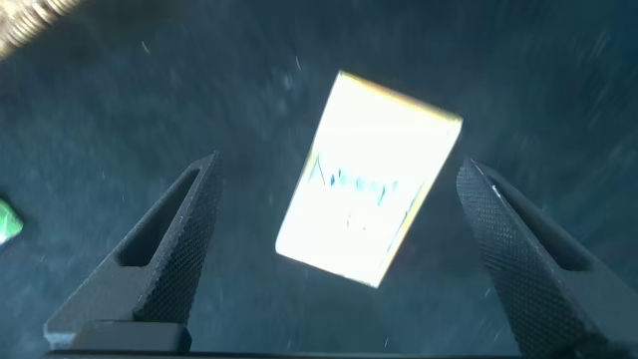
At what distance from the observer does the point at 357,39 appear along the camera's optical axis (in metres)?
0.15

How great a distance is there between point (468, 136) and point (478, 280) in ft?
0.27

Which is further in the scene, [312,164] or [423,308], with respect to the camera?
[423,308]

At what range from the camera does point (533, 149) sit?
0.507 ft

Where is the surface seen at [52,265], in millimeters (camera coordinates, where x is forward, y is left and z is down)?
(209, 173, 54)

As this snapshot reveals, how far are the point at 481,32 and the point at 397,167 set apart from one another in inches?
2.74

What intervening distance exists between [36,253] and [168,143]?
0.13 metres

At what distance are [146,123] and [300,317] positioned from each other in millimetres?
148

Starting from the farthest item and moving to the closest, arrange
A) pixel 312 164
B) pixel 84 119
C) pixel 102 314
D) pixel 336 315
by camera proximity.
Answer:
1. pixel 336 315
2. pixel 84 119
3. pixel 312 164
4. pixel 102 314

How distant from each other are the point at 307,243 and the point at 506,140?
0.11 meters

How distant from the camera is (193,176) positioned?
109 millimetres

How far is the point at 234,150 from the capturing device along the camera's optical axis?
17.2 cm

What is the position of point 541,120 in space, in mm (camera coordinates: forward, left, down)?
(150, -105, -29)

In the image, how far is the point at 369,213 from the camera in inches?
6.12

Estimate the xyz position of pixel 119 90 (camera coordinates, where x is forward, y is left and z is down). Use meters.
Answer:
(0.167, 0.103, -0.048)

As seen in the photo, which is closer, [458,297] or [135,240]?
[135,240]

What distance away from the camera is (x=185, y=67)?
0.528 ft

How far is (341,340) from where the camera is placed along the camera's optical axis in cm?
21.1

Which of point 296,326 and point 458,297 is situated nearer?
point 458,297

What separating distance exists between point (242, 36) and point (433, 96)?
9.5 centimetres

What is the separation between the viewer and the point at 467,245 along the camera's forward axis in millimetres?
178

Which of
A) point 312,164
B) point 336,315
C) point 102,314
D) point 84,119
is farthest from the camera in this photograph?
point 336,315

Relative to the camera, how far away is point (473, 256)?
0.18 m
